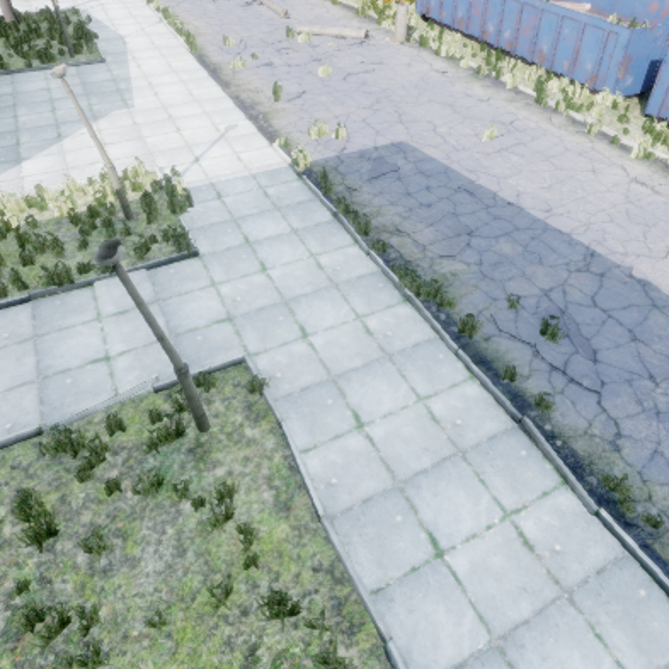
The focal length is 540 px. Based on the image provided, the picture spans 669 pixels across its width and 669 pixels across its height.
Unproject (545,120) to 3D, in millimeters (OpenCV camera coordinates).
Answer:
(6412, -6521, 15453)

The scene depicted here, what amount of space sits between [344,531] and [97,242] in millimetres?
7828

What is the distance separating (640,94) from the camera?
16753 mm

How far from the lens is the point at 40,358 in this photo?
907 cm

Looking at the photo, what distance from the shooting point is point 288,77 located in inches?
711

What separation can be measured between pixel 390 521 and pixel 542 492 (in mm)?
2020

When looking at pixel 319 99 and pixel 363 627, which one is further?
pixel 319 99

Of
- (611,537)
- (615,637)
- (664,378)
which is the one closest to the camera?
(615,637)

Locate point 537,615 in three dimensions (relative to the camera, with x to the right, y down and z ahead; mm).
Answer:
(2234, 3010, 6274)

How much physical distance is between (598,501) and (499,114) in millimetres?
12417

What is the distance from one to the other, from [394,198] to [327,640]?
29.5 feet

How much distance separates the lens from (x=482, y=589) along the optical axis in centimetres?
647

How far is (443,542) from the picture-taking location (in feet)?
22.5

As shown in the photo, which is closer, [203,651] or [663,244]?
[203,651]

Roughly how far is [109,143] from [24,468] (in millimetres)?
9854

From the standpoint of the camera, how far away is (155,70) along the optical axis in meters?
18.5

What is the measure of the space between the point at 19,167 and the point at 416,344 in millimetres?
11073

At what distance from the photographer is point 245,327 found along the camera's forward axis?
31.0ft

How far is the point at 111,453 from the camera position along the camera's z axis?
25.7ft

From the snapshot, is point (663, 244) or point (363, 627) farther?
point (663, 244)

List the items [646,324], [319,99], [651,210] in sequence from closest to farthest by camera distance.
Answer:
[646,324], [651,210], [319,99]

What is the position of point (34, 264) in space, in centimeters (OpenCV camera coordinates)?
(-571, -141, 1070)

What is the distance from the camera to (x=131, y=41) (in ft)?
68.6
